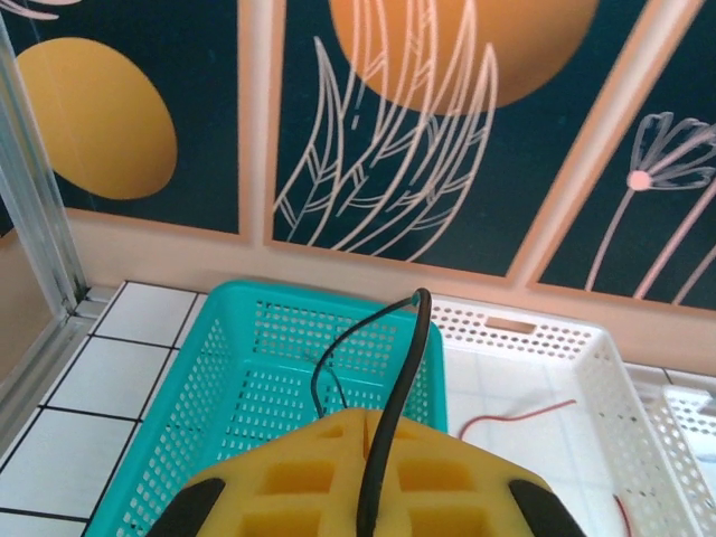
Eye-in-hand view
The vector from the teal basket @ [145, 448] to the spot at [506, 340] has a length of 453 millimetres.
The spot at [318, 226] and the teal basket @ [145, 448] differ in depth, and the closer of them is the teal basket @ [145, 448].
From the viewpoint of this photo, the spot at [527, 258] is 559 millimetres away.
The camera sees the spot at [358, 361] at a depth of 544 millimetres.
The spot at [355, 67] and the spot at [527, 258] are 314 millimetres apart.
